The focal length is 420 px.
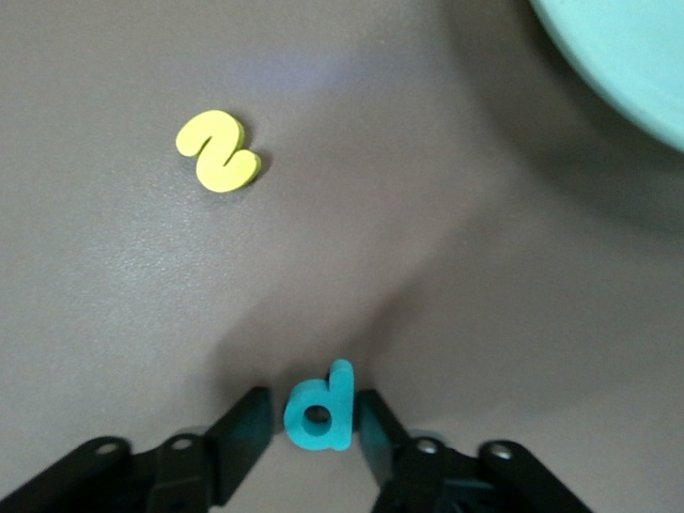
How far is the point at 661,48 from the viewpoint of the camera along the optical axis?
0.395 ft

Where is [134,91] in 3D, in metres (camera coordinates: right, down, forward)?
(-0.068, -0.054, 0.132)

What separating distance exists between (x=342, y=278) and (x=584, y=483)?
122mm

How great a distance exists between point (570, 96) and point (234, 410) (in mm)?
147

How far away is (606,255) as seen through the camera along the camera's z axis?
0.139 m

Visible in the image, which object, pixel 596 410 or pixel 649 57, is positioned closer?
pixel 649 57

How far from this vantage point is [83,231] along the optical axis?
0.141 meters

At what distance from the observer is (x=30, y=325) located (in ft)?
0.485

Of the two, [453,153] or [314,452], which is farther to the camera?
[314,452]

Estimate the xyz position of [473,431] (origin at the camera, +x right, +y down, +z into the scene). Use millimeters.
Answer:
(48, 64, 153)

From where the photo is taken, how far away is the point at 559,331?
0.476 ft

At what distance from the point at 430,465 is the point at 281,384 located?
6.3 cm

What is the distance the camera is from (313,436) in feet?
0.478

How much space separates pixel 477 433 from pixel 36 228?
17.3 centimetres

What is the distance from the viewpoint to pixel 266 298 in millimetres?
144

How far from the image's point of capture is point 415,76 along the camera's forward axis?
0.129m

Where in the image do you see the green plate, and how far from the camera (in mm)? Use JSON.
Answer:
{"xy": [630, 53], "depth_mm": 118}
